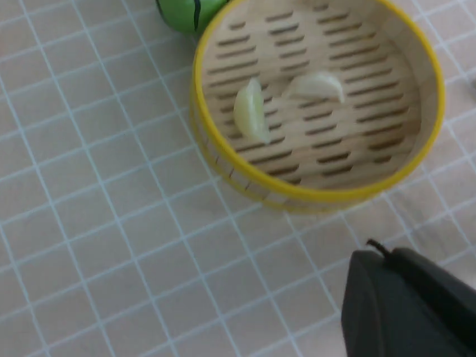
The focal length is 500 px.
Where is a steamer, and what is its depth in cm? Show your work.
Position in the image: (306, 191)
Edge pixels: (223, 9), (402, 179)
Span in pixels = √((402 - 223)² + (179 - 9)²) = 247 px
Real span ≈ 21.2 cm
Depth = focal length · real span / span in pixels = 500 · 21.2 / 247 = 42.9 cm
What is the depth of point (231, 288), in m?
0.451
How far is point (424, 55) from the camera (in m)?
0.446
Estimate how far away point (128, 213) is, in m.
0.463
